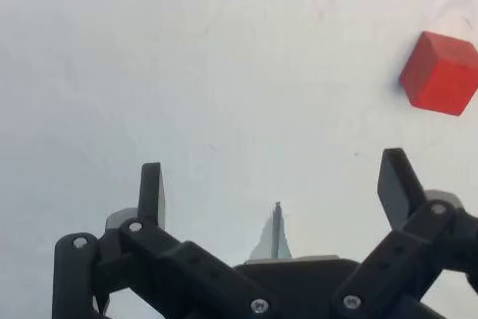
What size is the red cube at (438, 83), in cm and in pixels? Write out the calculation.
True size ≈ 6.8 cm
Endpoints: (426, 108), (460, 40)
Apparent size = √((460 - 426)² + (108 - 40)²) = 76 px
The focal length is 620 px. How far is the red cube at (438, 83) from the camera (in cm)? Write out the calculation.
Distance = focal length · true size / apparent size = 620 · 6.8 / 76 = 55.5 cm
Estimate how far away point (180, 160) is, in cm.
66.1
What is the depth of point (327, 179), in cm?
68.2
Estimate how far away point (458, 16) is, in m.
0.55
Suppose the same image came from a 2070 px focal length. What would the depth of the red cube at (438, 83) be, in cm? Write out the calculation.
Distance = focal length · true size / apparent size = 2070 · 6.8 / 76 = 185.2 cm
